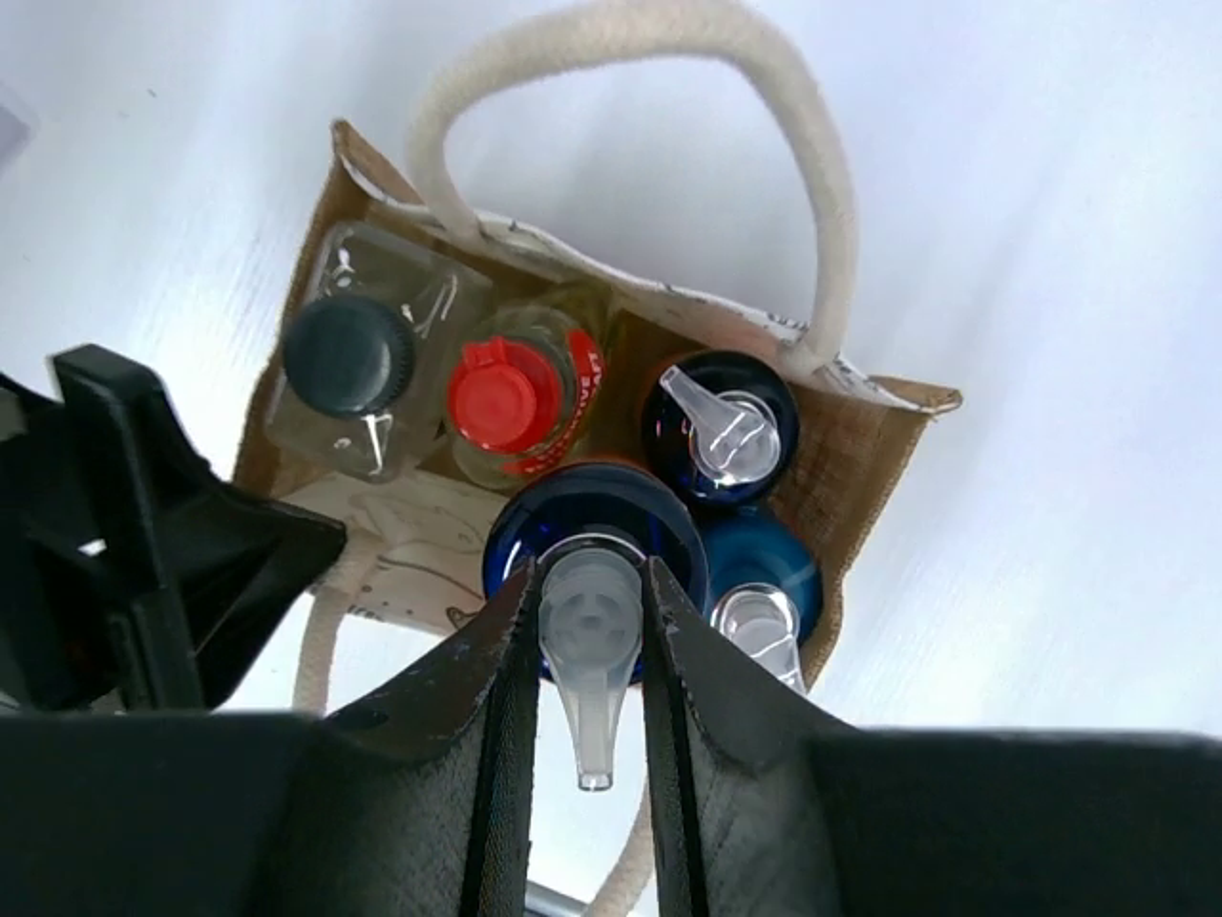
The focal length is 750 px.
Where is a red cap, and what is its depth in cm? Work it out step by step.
Location: (503, 383)
Edges: (449, 381), (558, 410)
Apparent size = sqrt((558 - 449)^2 + (410 - 381)^2) = 113 px
Real size ≈ 2.9 cm
Distance = focal length * real size / apparent size = 750 * 2.9 / 113 = 19.2 cm
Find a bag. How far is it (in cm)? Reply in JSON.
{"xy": [863, 421], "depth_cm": 26.2}
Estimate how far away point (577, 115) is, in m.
0.37
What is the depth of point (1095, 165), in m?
0.38
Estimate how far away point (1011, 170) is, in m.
0.37
